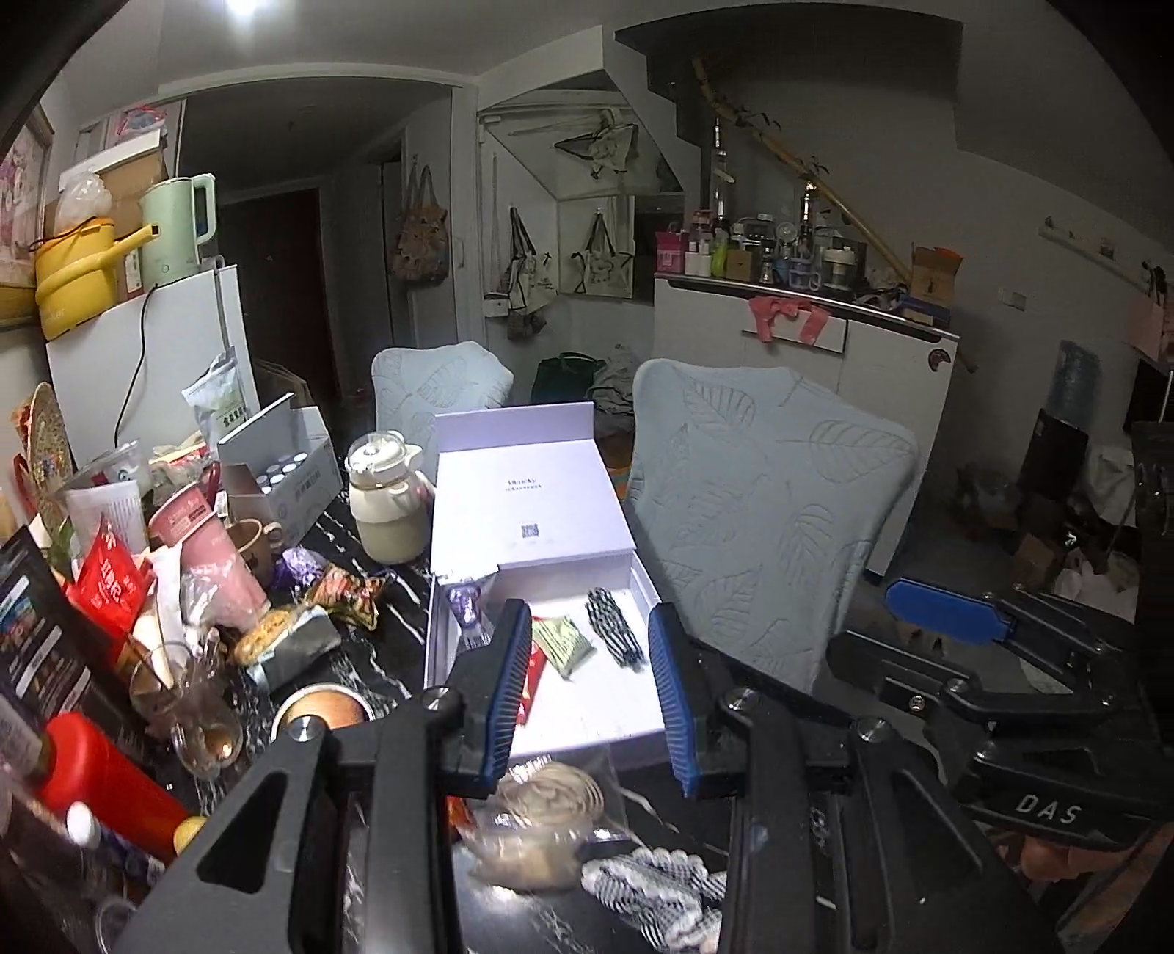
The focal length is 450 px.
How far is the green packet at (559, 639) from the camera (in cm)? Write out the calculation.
True size ~ 5.8 cm
Edge pixels: (542, 619), (579, 663)
Apparent size = sqrt((579 - 542)**2 + (663 - 619)**2) = 57 px
Distance from the camera = focal length * true size / apparent size = 450 * 5.8 / 57 = 45.8 cm
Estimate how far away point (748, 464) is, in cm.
63.3
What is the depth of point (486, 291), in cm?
192.1
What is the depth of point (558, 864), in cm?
23.3
